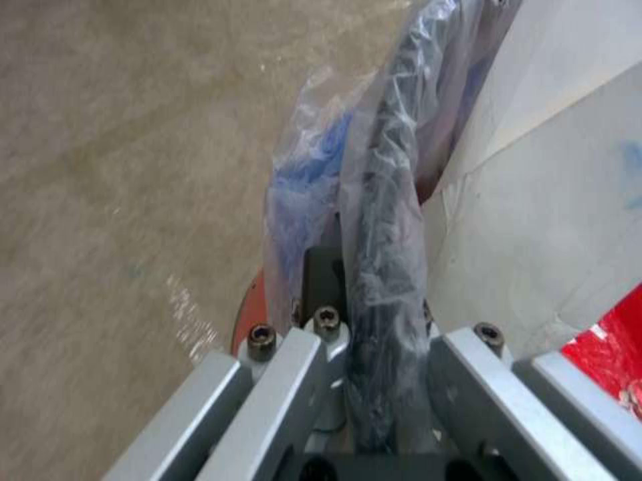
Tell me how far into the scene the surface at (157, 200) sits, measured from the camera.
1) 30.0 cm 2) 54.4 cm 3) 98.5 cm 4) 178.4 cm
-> 2
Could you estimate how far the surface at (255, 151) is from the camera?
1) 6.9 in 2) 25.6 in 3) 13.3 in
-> 2
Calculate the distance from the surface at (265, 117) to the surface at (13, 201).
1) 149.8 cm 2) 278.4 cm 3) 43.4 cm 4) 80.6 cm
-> 3
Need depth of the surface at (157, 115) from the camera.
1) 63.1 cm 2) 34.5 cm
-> 1
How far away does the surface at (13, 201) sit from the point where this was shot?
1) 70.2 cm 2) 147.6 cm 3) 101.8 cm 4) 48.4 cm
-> 4
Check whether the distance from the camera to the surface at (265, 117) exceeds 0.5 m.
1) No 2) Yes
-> 2
